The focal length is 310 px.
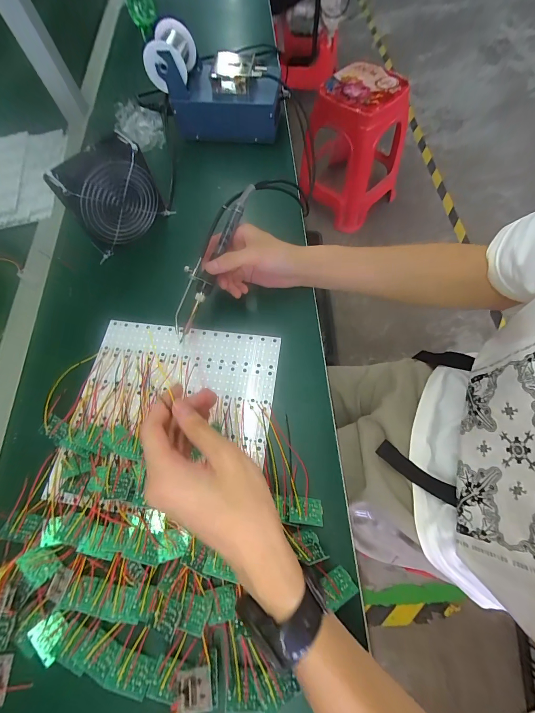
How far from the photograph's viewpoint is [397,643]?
0.838 m

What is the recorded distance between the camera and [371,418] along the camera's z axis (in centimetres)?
46.8

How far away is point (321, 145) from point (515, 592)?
1448 mm

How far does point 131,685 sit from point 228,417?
0.245m

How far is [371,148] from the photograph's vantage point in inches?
48.16

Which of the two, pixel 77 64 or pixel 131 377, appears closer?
pixel 131 377

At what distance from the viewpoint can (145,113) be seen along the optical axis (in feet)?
1.904

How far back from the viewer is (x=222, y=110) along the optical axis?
518 mm

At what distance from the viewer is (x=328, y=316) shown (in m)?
1.200

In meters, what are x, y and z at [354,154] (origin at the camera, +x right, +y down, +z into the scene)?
(0.342, -0.788, 1.203)

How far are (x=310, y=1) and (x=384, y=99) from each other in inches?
33.66

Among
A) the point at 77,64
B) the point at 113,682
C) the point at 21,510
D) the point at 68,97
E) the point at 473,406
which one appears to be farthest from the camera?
the point at 77,64

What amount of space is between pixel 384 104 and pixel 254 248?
115.4cm

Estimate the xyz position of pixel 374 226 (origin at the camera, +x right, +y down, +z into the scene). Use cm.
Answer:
(52.6, -64.1, 151.6)

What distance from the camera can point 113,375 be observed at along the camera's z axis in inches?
15.67

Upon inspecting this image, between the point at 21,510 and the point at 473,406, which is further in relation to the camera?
the point at 473,406

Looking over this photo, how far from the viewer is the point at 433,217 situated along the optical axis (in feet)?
4.969

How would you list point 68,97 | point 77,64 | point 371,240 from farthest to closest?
point 371,240
point 77,64
point 68,97

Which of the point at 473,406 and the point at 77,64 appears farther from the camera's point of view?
the point at 77,64

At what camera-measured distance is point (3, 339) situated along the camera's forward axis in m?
0.434

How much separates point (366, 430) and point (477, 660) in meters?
0.881

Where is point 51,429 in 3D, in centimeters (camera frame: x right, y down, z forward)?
(-25.3, 8.6, 36.0)
